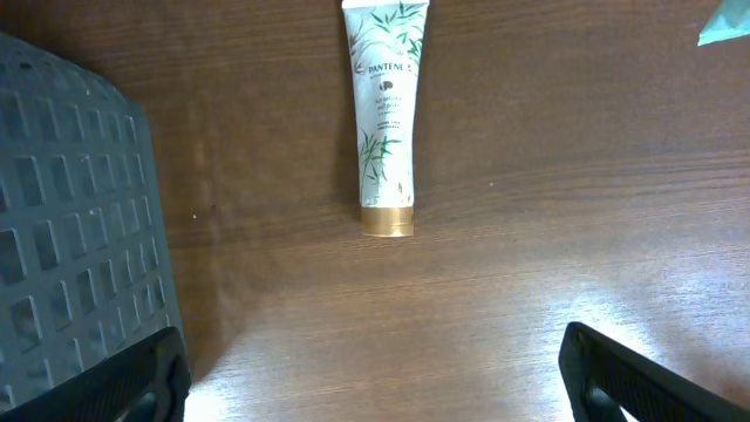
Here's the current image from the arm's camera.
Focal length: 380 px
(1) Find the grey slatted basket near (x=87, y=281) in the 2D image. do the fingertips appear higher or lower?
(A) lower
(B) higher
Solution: (A) lower
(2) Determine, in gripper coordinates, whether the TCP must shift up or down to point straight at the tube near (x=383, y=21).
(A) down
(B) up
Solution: (B) up
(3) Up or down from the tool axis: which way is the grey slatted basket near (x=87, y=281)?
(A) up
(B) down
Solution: (B) down
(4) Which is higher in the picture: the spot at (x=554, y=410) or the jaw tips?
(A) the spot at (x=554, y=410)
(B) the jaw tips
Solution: (B) the jaw tips
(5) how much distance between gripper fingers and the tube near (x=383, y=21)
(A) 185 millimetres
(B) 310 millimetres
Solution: (B) 310 millimetres
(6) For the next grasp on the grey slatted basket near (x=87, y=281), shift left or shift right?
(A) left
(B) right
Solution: (A) left
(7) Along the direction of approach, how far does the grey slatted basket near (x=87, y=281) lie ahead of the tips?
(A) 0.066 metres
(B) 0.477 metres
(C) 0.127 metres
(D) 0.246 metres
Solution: (C) 0.127 metres
